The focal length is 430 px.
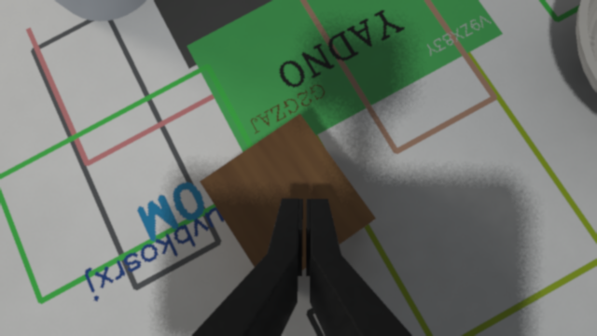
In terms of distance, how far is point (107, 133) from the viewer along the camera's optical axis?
189 millimetres

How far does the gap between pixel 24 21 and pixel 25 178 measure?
0.077m

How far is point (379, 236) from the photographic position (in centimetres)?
17.2

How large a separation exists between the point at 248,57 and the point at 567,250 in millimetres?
153

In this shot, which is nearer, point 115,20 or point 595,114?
point 595,114

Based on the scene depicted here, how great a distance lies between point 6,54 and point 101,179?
79mm

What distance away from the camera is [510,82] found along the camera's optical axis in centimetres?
18.1

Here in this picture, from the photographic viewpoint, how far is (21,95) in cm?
19.5

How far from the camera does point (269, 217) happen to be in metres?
0.138

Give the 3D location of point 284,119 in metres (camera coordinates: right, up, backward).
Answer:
(-0.006, 0.021, -0.184)

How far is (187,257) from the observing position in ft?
0.576

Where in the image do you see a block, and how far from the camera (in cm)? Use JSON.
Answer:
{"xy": [280, 176], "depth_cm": 14.0}

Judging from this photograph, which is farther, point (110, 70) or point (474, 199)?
point (110, 70)

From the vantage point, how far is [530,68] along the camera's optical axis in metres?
0.181

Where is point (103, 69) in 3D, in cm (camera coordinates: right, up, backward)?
(-8.9, 4.5, -19.5)

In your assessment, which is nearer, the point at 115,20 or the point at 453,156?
the point at 453,156

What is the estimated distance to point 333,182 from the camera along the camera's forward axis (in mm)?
139

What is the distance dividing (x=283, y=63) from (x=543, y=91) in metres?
0.111
